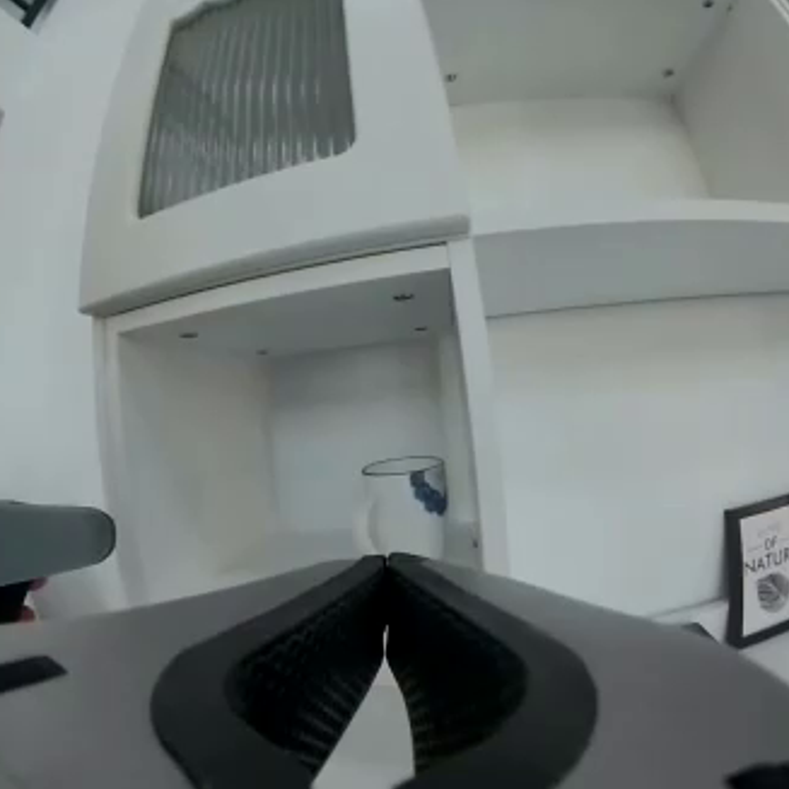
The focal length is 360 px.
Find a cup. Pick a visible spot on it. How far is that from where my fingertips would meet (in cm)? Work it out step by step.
Where the fingertips would meet: at (369, 537), depth ≈ 10.7 cm
Cup: at (404, 503), depth ≈ 29.3 cm
Forward = object depth - fingertip depth = 29.3 - 10.7 = 18.6 cm
Right of the fingertips ≈ 1.7 cm
Down from the fingertips ≈ 6.1 cm
Distance = √(forward² + right² + down²) = √(18.6² + 1.7² + 6.1²) = 19.6 cm
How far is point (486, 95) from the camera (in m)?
0.43
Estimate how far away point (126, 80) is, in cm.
25.0
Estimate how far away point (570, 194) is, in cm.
42.8
